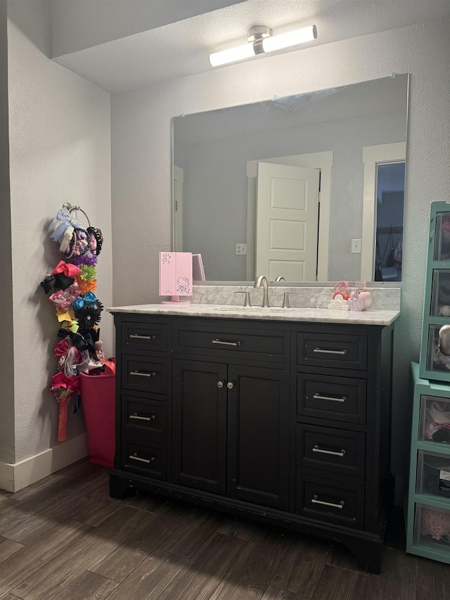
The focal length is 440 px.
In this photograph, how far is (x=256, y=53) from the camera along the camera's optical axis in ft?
6.90

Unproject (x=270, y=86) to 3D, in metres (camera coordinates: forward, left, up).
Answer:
(2.34, -0.24, 1.14)

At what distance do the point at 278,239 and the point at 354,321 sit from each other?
2.85 ft

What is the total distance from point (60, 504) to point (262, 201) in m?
1.83

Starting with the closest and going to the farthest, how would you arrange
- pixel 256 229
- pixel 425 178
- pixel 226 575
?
pixel 226 575, pixel 425 178, pixel 256 229

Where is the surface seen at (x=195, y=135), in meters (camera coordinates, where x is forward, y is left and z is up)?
(2.55, 0.17, 0.96)

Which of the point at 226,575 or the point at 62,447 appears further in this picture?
the point at 62,447

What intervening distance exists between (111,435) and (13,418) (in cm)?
52

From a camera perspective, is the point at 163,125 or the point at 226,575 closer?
the point at 226,575

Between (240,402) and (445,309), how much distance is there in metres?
0.89

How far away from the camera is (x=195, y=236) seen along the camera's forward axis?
2570mm

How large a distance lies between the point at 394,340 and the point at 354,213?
65 cm

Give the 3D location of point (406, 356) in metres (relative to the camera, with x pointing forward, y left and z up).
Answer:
(2.08, -0.86, -0.27)

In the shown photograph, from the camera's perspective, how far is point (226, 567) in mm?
1627

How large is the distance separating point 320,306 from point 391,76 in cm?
114

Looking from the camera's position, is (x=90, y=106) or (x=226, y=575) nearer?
(x=226, y=575)

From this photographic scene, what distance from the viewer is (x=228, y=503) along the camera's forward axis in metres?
1.87

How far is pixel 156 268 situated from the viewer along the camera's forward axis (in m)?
2.69

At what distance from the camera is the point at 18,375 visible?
2217 millimetres

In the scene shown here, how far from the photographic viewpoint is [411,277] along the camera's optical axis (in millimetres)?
2070

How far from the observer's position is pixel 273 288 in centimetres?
237

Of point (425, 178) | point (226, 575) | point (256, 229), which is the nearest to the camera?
point (226, 575)

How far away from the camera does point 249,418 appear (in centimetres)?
184
